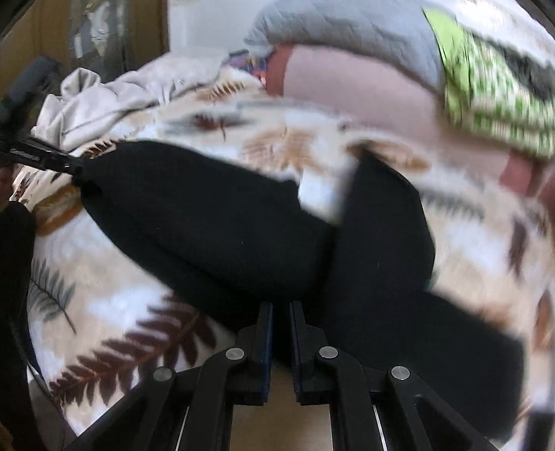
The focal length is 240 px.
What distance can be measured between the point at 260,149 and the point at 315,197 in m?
0.13

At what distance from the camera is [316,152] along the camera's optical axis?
33.8 centimetres

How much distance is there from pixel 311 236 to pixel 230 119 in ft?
1.11

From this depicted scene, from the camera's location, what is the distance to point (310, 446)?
3.78 inches

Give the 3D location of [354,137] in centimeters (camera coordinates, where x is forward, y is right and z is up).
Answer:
(39.7, 14.0, 16.3)

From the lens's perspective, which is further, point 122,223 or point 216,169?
point 216,169

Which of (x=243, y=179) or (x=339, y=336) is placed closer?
(x=339, y=336)

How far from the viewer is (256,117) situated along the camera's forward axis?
432mm

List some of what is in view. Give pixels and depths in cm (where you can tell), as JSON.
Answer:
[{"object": "green patterned cloth", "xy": [503, 99]}, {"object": "leaf-print blanket", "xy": [128, 328], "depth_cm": 14.1}, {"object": "pink cushion", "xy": [350, 87], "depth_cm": 50.6}, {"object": "black pants", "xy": [212, 229], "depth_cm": 18.2}]

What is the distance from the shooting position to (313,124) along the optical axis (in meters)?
0.42

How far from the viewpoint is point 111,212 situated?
0.675 ft

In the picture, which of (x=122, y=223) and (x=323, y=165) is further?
(x=323, y=165)

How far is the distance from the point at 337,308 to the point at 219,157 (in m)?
0.26

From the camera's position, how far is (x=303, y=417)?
11.1 cm

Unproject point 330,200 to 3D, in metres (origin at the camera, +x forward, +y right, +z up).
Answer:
(0.258, 0.059, 0.028)

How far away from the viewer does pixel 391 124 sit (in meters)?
0.49

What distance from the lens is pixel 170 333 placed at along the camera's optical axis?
145mm

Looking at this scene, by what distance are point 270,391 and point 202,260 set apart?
0.10m
